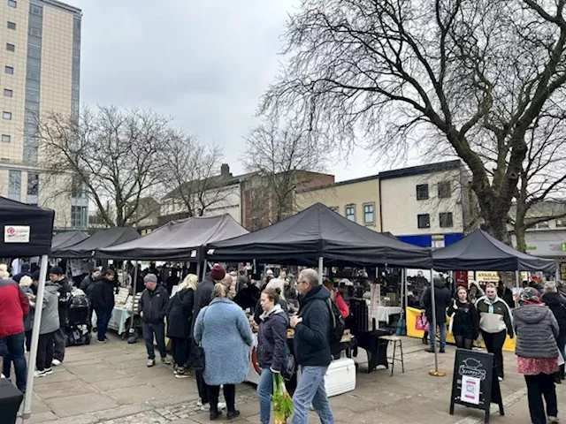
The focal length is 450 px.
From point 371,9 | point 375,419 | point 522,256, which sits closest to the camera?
point 375,419

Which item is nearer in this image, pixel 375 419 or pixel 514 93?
pixel 375 419

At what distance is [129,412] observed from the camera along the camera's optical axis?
570 cm

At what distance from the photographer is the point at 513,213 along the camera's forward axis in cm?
3378

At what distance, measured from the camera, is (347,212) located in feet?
122

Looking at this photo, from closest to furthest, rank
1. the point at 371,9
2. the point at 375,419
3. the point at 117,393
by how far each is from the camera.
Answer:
the point at 375,419, the point at 117,393, the point at 371,9

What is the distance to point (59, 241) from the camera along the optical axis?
1788 centimetres

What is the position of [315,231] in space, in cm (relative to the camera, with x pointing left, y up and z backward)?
(-49, -30, -675)

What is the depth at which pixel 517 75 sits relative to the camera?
1292 centimetres

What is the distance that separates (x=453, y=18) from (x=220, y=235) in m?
9.76

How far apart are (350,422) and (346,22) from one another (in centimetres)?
1174

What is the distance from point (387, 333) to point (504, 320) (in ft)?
6.49

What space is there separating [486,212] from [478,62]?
16.1 feet

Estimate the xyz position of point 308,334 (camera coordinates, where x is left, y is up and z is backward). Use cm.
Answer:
(-24, -118, -430)

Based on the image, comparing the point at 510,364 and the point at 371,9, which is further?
the point at 371,9

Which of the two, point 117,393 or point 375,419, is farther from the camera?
point 117,393

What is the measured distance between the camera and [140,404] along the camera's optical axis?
19.9 feet

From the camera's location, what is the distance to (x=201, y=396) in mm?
5914

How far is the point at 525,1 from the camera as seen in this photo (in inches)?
492

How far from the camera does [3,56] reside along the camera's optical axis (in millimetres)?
58844

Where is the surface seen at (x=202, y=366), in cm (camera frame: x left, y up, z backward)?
(99, -189, -547)

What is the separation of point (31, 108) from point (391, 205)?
5001cm

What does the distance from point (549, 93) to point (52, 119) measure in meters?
22.3
